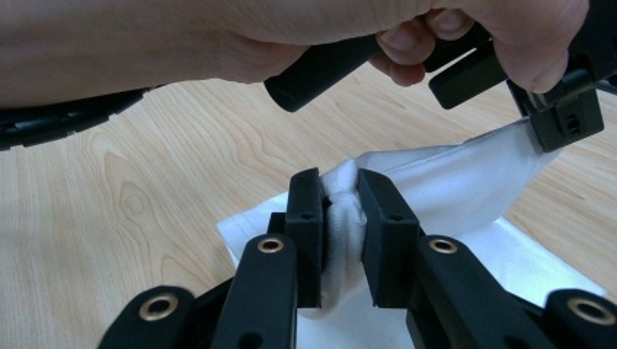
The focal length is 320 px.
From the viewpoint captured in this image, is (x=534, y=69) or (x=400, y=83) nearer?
(x=534, y=69)

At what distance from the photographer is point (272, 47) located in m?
0.072

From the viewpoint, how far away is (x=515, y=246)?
21.8 centimetres

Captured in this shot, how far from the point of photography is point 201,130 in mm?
335

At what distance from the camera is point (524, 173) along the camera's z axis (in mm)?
161

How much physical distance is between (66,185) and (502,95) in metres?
0.460

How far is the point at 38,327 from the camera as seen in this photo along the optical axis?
19.4 centimetres

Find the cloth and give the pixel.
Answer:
(453, 191)

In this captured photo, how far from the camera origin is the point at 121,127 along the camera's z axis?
345mm

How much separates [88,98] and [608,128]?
42.2 cm

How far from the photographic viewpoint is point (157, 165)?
0.979 feet

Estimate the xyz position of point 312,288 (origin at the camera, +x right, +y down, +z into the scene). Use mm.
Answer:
(2, 35, 97)

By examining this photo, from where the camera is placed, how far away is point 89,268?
0.222 metres

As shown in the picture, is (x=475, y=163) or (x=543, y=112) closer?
(x=543, y=112)

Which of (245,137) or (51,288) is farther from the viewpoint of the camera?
(245,137)

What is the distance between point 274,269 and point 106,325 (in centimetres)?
17.7

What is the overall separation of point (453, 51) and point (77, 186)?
0.315m

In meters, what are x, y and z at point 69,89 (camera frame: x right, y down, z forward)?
(-0.053, -0.019, 0.069)
